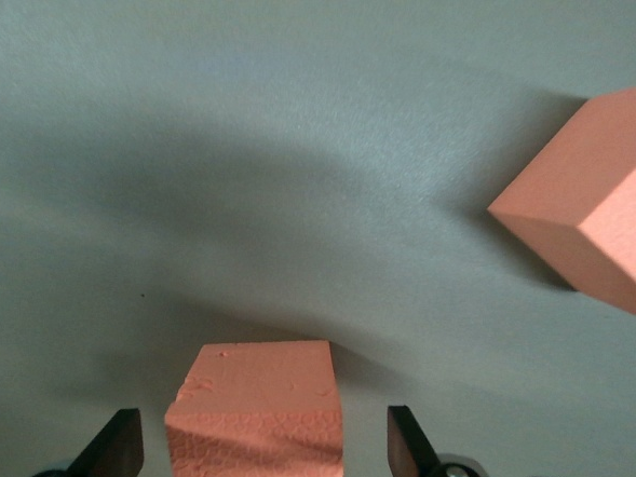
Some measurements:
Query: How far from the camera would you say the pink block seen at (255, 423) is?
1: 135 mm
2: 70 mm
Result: 1
